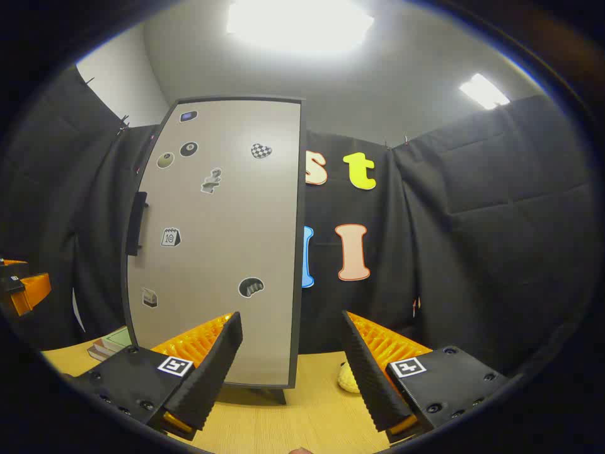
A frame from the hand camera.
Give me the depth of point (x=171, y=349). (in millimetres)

Around 72 mm.

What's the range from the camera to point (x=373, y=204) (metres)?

Somewhere near 1.052 m.

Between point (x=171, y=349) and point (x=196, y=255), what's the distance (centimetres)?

30.0 cm or so.

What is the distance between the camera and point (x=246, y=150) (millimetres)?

Approximately 400 mm.

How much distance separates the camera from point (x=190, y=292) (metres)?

Around 0.325 m.

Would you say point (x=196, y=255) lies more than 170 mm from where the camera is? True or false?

true

